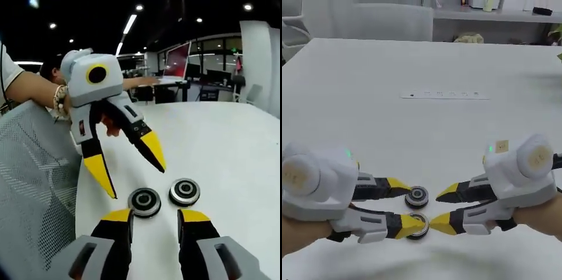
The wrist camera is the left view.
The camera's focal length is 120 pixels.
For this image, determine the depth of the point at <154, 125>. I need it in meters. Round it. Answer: It's about 0.38 meters away.
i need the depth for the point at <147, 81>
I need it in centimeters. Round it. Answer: About 59 centimeters.
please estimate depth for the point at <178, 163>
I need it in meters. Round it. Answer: Looks like 0.22 meters.
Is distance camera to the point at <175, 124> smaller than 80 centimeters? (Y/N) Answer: Y
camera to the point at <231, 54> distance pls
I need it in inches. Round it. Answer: Roughly 76 inches.
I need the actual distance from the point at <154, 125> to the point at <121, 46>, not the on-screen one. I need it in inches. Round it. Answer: Roughly 202 inches in a straight line.
